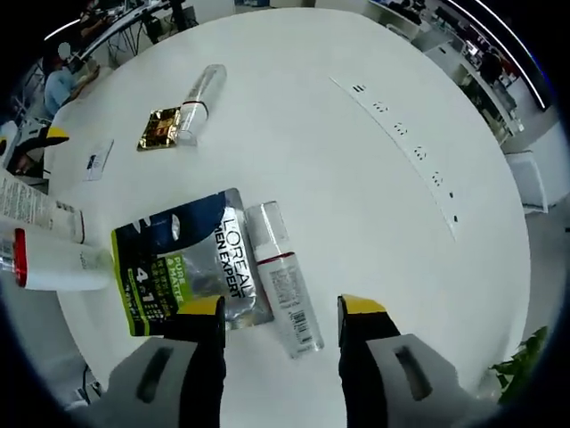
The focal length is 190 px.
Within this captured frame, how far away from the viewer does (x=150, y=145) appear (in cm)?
17.2

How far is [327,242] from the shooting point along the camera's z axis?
0.520 ft

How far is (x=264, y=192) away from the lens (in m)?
0.17

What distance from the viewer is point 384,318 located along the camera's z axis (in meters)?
0.07

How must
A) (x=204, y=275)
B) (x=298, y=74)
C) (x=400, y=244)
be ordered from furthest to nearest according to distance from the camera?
(x=298, y=74) → (x=400, y=244) → (x=204, y=275)

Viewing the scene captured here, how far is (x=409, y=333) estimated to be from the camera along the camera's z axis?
5.46 inches

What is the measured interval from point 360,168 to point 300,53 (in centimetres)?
23.3

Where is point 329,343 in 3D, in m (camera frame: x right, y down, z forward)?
(0.042, 0.115, 0.136)

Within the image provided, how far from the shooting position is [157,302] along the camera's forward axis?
131mm

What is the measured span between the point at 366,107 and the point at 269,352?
0.981ft

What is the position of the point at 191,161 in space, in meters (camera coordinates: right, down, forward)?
(-0.092, -0.053, 0.170)

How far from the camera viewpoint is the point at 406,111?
21.2 centimetres

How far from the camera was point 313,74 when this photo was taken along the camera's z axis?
215mm

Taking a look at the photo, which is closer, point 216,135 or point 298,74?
point 216,135

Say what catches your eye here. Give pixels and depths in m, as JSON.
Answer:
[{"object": "round white table", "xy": [338, 205], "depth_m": 0.167}, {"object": "white bottle", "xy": [279, 272], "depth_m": 0.123}, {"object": "gold sachet", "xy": [160, 129], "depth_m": 0.178}]

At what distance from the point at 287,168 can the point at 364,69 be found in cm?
25.7

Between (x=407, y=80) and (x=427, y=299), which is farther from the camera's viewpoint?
(x=407, y=80)

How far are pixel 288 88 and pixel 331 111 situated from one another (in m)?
0.07
